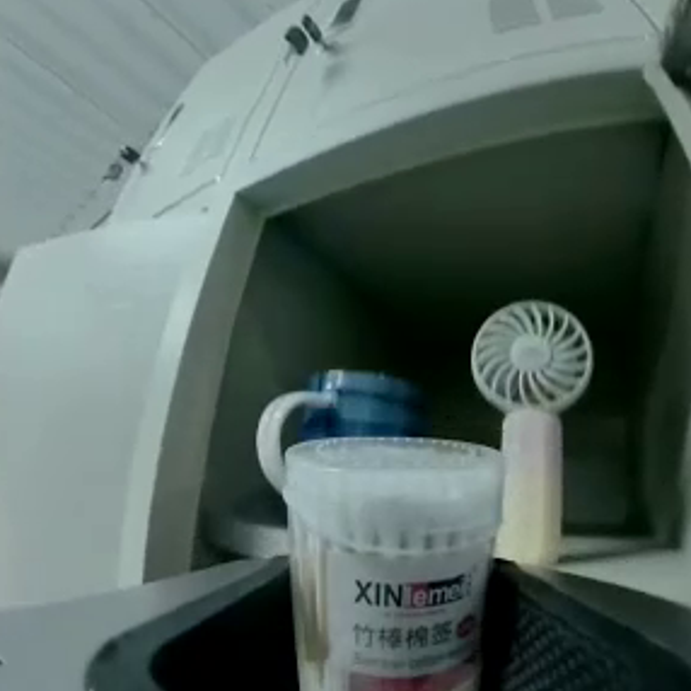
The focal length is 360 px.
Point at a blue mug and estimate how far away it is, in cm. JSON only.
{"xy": [341, 402], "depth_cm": 19.7}
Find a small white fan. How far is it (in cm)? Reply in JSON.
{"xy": [530, 358], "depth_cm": 17.9}
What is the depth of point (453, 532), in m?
0.073
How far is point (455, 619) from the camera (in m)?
0.075
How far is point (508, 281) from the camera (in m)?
0.338
